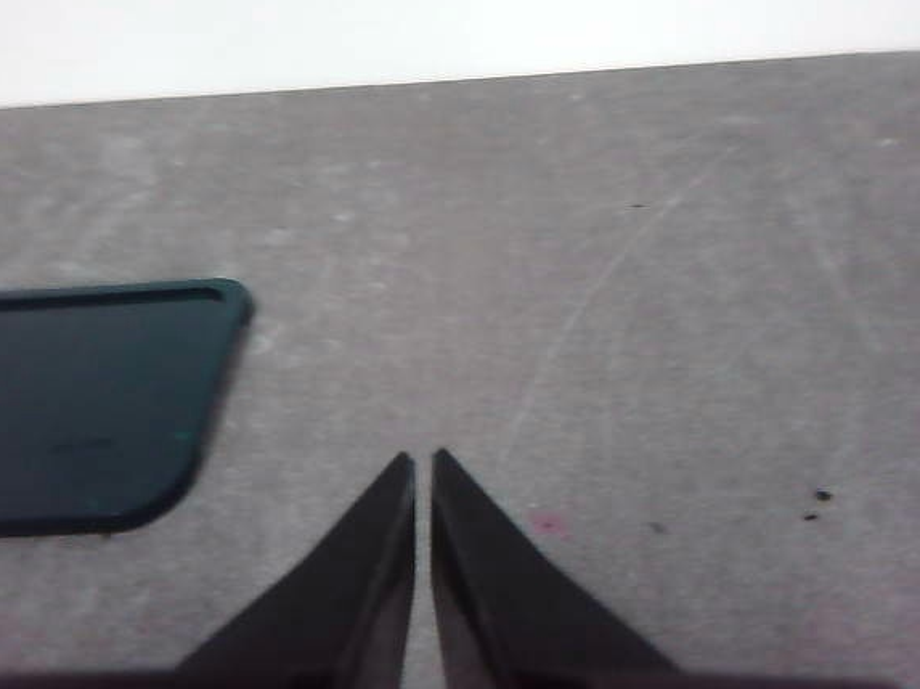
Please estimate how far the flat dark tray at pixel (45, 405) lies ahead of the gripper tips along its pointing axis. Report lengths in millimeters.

181 mm

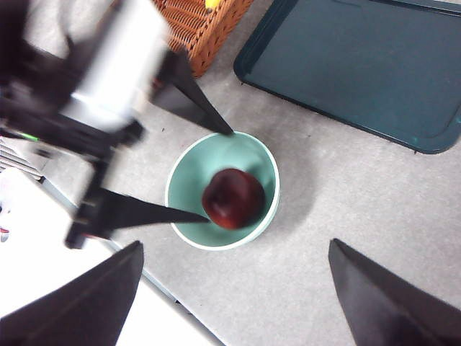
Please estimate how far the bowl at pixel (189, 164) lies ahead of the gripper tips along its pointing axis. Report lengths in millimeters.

225 mm

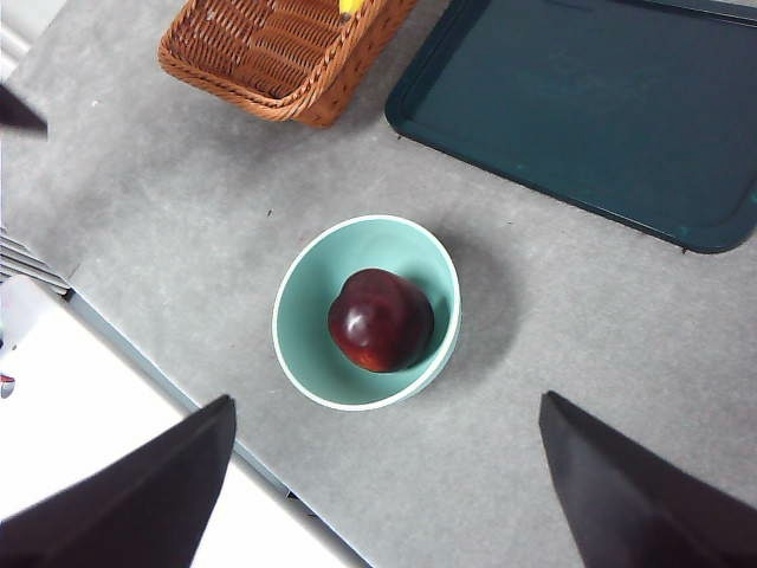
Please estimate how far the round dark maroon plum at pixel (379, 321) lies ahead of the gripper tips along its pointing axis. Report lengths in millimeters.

168 mm

